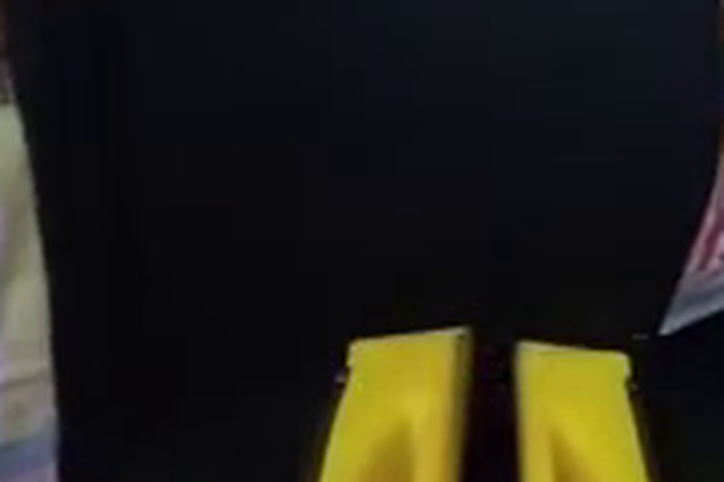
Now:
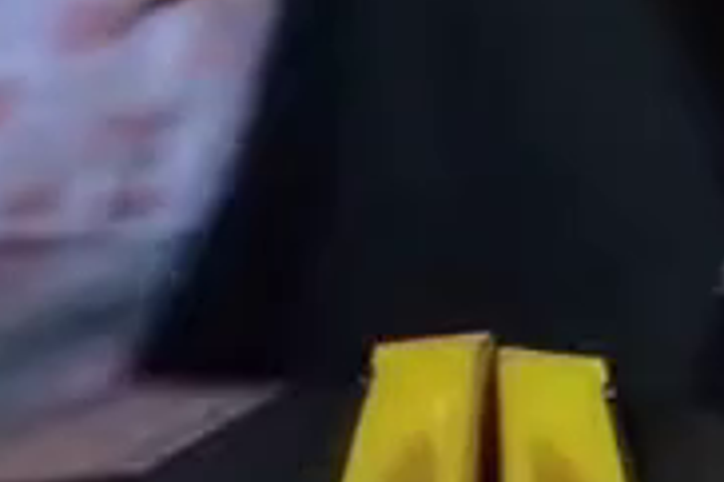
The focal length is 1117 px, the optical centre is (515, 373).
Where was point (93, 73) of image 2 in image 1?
out of view
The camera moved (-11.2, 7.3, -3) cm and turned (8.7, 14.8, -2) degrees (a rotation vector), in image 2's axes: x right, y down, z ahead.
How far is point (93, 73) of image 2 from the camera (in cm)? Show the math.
Same point in image 1: out of view, so can't triangulate
Estimated depth ≈ 18.3 cm
